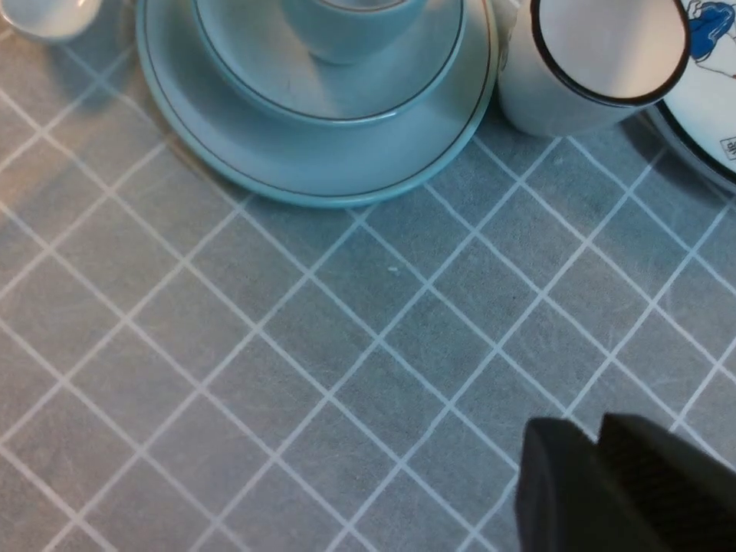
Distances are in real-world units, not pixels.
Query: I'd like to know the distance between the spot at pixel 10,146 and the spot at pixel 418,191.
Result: 20.3 centimetres
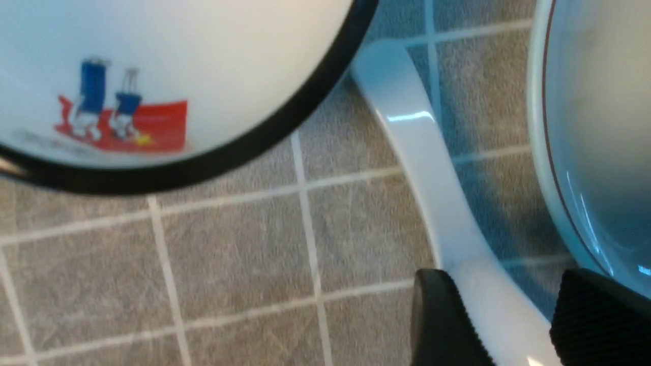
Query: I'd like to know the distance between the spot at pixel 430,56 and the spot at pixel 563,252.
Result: 8.4 centimetres
